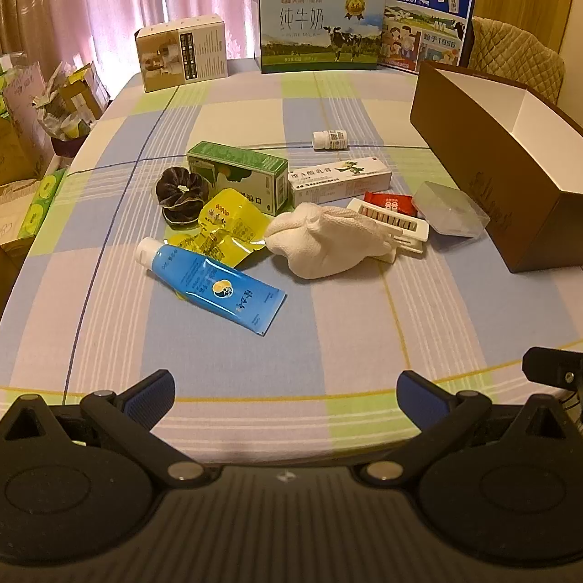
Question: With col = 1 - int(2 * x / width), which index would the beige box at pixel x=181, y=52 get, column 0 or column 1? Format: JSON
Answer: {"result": "column 1"}

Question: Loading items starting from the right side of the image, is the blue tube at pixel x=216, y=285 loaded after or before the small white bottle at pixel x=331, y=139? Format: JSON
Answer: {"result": "after"}

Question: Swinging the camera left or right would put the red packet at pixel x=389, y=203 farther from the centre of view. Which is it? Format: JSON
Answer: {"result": "left"}

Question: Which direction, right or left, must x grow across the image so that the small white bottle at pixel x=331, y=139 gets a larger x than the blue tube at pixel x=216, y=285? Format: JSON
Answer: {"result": "right"}

